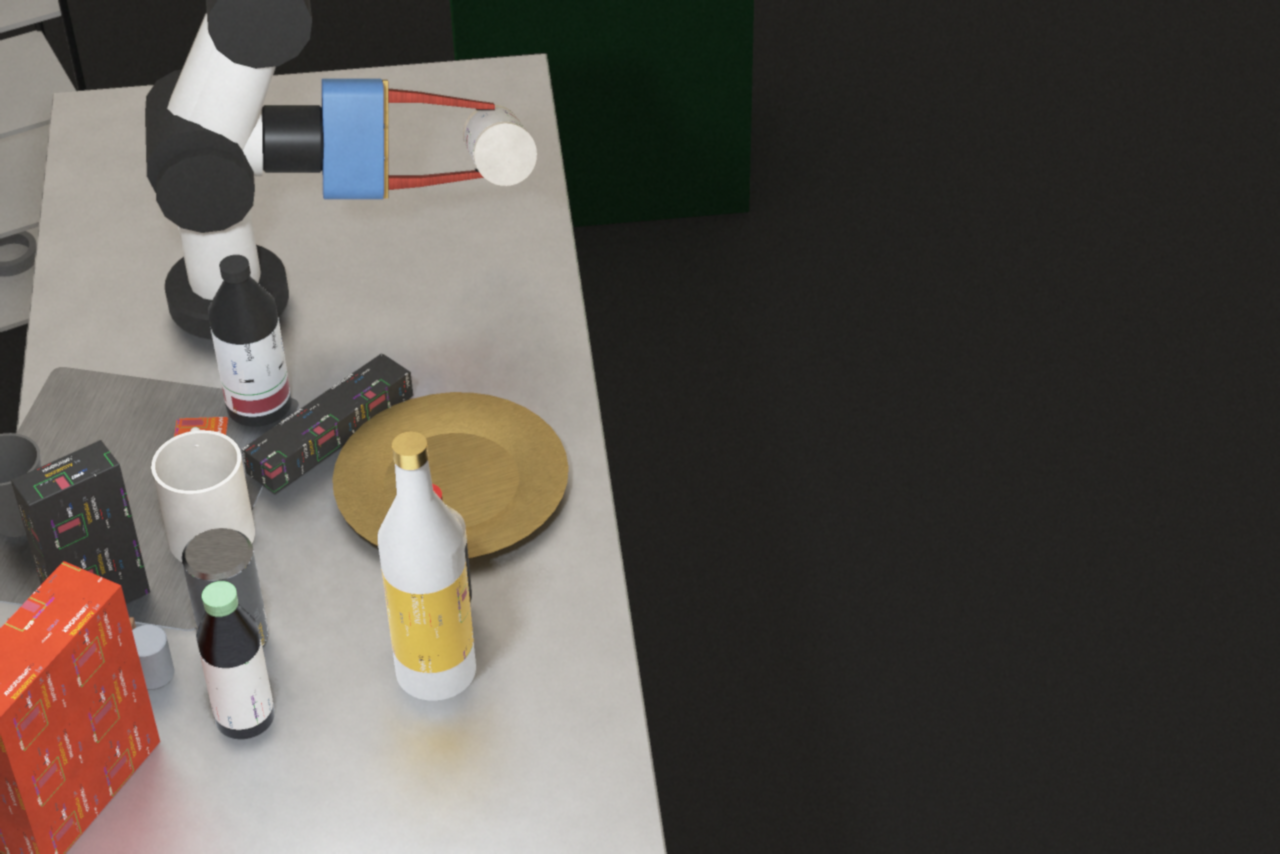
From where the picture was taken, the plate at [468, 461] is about 7.9 feet away.
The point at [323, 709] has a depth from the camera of 7.2 feet.
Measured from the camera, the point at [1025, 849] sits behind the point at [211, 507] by 2.8 feet.
